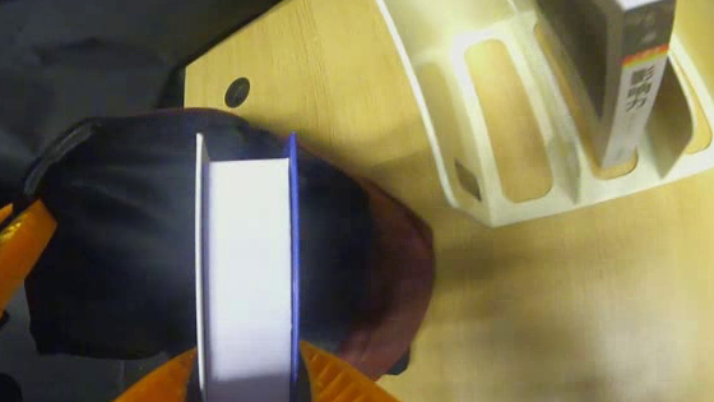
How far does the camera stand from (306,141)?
51.1 cm

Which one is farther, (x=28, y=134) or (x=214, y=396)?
(x=28, y=134)

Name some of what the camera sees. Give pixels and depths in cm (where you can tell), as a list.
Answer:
- dark schoolbag [114,231]
- white bookshelf [496,91]: 38.1 cm

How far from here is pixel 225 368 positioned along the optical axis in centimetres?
12.4

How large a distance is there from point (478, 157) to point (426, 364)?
8.68 inches

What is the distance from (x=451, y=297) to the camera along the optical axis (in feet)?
1.22

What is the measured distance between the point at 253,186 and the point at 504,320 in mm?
292

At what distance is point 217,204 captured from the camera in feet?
0.45

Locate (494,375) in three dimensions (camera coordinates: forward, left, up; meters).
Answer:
(0.330, -0.135, -0.174)

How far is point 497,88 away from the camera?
1.246 feet

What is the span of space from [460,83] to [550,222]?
0.17 metres

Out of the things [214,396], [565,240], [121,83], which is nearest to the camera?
[214,396]

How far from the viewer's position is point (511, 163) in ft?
1.20

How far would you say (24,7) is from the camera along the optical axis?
0.37 metres

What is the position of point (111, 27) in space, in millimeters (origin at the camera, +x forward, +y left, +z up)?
(478, 343, 293)

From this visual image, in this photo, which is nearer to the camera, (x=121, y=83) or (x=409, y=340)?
(x=409, y=340)

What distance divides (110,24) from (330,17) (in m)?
0.33

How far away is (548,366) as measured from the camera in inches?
12.04
